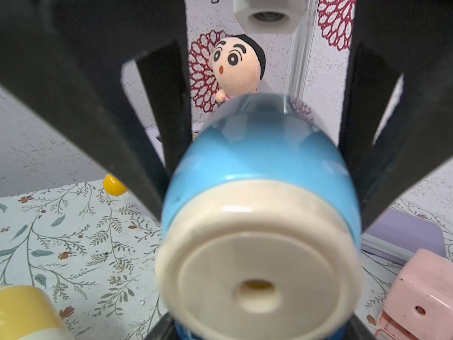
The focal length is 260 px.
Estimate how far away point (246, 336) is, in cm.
6.6
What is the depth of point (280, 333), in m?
0.07
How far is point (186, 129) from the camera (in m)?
0.09
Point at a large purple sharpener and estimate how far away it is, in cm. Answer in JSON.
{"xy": [399, 233], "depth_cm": 35.4}
